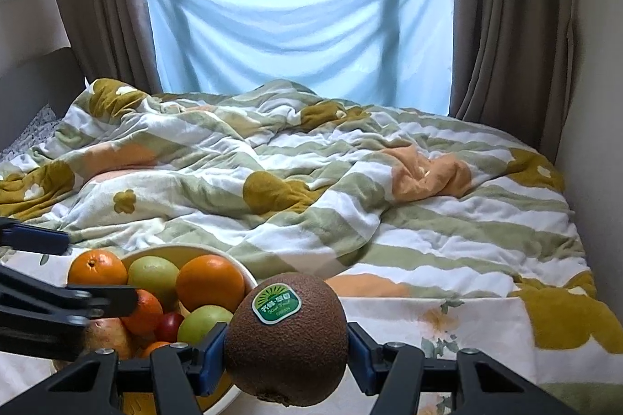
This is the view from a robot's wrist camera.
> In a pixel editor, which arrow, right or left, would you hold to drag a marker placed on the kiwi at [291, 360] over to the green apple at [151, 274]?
left
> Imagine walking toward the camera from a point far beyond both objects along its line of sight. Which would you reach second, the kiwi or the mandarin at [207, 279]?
the kiwi
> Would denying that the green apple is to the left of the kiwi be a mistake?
yes
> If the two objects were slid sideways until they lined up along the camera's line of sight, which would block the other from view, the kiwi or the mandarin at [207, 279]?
the kiwi
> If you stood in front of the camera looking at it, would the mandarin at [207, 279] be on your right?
yes
